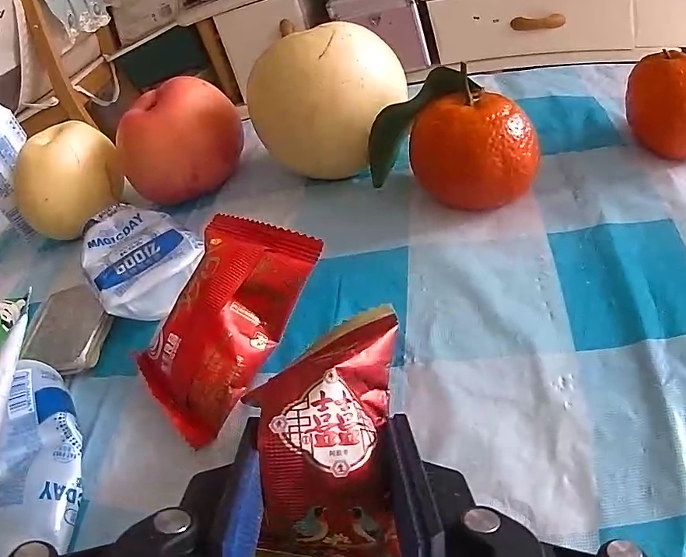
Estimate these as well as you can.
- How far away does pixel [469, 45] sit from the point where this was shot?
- ~107.5 cm
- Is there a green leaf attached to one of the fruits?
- Yes, one of the fruits has a dark green leaf on its stem.
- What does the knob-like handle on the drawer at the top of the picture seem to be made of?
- Light brown wood
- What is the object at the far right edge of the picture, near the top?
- It is an orange citrus fruit, like a mandarin, partly cut off by the edge.
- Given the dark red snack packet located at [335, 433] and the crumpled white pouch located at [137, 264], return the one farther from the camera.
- the crumpled white pouch
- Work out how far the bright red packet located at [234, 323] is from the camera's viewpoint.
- ~15.6 cm
